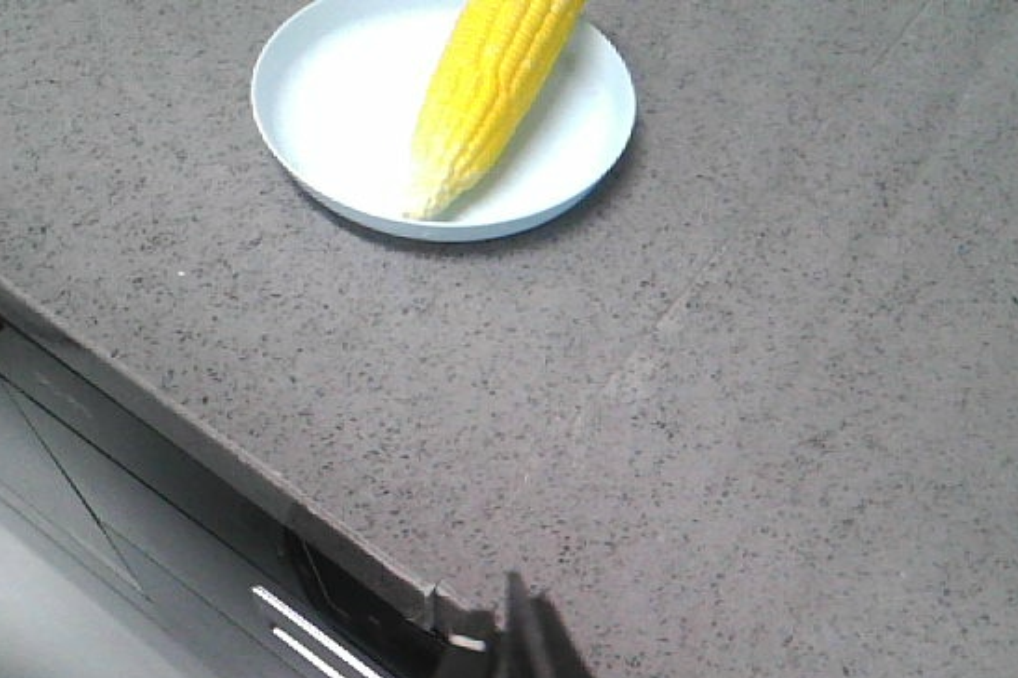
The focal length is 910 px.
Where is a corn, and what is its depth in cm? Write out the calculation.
Location: (503, 47)
Edge pixels: (433, 77), (519, 120)
Apparent size = √((519 - 433)² + (120 - 77)²) = 96 px
Actual size ≈ 4.3 cm
Distance from the camera = focal length · actual size / apparent size = 910 · 4.3 / 96 = 40.8 cm
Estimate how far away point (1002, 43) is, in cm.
52.8
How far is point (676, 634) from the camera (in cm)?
32.4
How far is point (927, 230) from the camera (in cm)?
44.2
